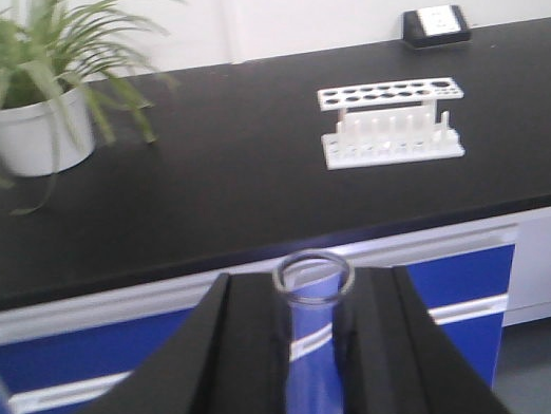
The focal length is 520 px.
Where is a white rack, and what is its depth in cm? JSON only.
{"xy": [390, 134], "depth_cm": 85.3}
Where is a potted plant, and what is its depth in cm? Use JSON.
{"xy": [59, 39], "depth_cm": 81.7}
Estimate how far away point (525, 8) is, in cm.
137.5
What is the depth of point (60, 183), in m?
0.836
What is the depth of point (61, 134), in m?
0.836
